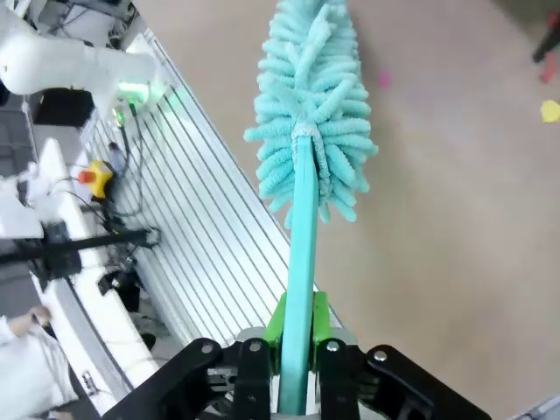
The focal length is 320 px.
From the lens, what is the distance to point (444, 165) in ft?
1.021

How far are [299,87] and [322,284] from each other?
1.005 ft

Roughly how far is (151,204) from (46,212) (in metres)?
0.378

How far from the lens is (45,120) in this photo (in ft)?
4.999

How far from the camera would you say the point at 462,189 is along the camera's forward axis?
0.995 ft

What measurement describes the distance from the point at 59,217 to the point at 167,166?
405 mm

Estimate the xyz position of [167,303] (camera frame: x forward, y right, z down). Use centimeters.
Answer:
(74.5, -25.7, 20.9)

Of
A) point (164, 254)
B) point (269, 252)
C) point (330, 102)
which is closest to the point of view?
point (330, 102)

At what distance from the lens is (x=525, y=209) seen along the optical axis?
0.867 feet

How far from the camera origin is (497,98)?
0.264m

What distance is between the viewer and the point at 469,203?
0.987 feet

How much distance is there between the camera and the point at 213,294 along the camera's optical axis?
673 millimetres

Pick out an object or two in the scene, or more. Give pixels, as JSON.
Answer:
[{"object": "yellow scrap", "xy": [550, 110]}]

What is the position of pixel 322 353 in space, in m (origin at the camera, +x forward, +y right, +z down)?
(0.097, 0.017, 0.044)

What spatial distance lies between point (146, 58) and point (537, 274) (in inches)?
32.69

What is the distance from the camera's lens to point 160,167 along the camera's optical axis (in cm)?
69.0

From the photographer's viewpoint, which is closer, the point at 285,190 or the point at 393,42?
the point at 285,190

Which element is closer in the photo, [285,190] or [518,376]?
[285,190]
